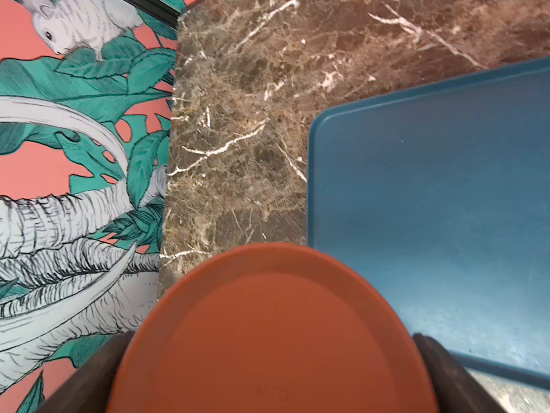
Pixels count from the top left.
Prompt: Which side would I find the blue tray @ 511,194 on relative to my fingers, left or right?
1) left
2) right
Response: 2)

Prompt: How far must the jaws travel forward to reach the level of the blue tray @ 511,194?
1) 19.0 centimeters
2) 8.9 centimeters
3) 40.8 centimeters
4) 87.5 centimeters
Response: 1)

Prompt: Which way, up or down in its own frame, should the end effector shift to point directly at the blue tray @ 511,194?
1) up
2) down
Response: 2)

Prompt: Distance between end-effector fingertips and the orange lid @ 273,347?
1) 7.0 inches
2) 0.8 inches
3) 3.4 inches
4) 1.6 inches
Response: 2)

